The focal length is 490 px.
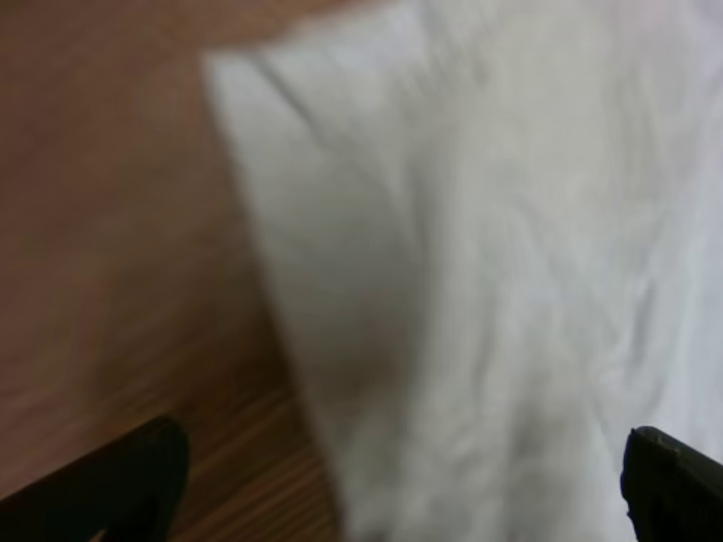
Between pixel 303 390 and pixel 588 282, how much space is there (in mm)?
91

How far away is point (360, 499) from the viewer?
0.462 feet

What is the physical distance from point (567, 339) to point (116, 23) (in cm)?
16.7

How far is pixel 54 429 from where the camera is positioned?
145 millimetres

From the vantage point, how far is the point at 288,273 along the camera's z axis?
14.7cm

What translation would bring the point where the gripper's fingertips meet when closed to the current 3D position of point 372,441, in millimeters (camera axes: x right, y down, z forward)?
(-5, 16, 47)

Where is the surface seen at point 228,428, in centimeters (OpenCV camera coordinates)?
(-3.8, 4.5, 14.4)

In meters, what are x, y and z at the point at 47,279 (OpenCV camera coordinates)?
(-0.090, 0.002, 0.149)

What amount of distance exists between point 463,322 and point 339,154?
0.06 metres

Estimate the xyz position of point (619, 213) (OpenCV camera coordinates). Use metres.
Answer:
(0.080, -0.018, 0.145)

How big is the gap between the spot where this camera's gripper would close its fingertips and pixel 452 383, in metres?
0.05

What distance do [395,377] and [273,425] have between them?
38 mm

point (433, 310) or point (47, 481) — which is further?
point (433, 310)

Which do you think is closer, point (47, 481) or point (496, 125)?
point (47, 481)

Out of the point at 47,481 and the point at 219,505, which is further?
the point at 219,505

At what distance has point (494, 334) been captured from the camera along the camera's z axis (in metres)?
0.14

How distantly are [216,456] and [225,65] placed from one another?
116mm

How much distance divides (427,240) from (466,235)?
0.47 inches

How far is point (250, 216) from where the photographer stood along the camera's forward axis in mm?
149

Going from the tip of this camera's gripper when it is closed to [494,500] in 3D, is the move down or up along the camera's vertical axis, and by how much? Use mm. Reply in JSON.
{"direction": "down", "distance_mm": 33}

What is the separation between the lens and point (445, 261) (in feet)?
0.48

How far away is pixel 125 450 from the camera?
80mm

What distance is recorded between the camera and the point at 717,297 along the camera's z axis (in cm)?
14.2

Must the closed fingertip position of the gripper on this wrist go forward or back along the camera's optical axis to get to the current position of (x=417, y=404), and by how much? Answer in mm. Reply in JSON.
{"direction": "forward", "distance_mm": 48}

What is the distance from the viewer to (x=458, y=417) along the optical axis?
0.14 m
